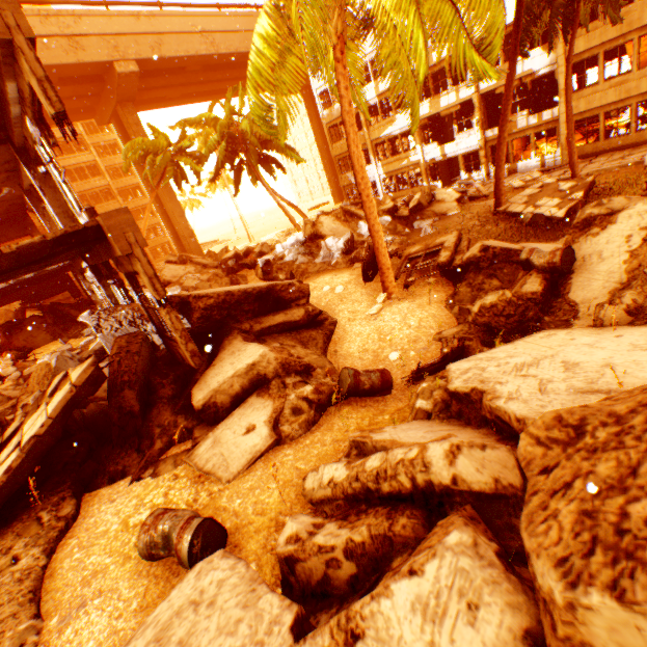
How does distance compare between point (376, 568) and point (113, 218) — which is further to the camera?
point (113, 218)

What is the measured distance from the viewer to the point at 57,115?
488cm

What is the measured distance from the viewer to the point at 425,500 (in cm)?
301

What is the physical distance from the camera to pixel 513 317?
20.7ft

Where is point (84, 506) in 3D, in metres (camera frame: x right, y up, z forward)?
(-3.94, -3.01, 5.49)

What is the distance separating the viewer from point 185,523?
3613 millimetres

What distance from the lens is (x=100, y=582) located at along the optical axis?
12.7ft

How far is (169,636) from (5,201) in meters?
17.7

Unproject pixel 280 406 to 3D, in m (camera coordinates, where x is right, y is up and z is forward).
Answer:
(-0.73, -1.43, 5.73)

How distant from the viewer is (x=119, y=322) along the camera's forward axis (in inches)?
328

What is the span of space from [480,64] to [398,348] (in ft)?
17.8

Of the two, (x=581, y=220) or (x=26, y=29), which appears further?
(x=581, y=220)

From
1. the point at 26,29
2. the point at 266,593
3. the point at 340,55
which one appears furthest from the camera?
the point at 340,55

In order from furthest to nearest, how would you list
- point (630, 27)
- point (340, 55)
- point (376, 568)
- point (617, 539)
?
point (630, 27) → point (340, 55) → point (376, 568) → point (617, 539)

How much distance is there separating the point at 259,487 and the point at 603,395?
13.3 feet

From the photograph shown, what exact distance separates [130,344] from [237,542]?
15.9 feet

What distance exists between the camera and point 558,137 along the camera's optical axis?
2112cm

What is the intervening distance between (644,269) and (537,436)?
187 inches

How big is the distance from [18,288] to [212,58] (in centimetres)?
2647

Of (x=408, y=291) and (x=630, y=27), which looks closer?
(x=408, y=291)

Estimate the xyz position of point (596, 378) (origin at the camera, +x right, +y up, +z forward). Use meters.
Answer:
(2.88, -0.58, 3.49)

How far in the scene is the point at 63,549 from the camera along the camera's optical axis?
15.2 ft

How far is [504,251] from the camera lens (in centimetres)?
804
